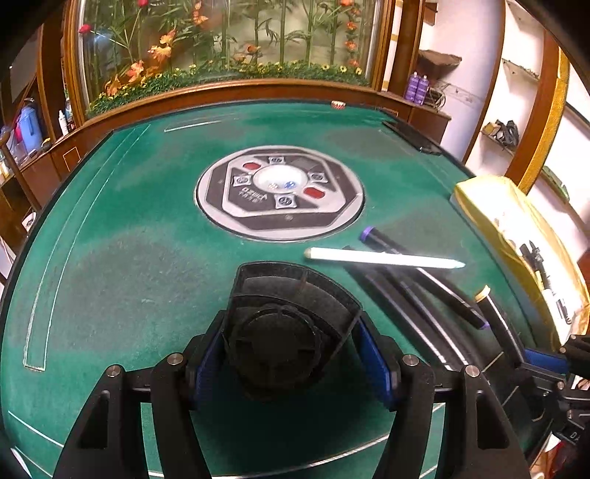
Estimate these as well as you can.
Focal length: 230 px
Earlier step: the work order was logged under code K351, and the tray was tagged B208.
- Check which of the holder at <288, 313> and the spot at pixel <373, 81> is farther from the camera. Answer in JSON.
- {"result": "spot at pixel <373, 81>"}
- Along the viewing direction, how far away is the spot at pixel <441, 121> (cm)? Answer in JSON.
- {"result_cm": 112.0}
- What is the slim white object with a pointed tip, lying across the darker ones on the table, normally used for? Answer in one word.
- Writing
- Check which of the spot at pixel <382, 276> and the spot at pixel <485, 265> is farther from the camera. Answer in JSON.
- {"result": "spot at pixel <485, 265>"}
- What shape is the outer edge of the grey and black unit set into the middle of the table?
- Its outer edge is round.
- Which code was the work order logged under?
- The work order was logged under code K351.
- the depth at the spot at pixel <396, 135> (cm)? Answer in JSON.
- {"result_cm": 42.4}
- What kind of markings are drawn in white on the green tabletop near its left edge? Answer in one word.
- Lines
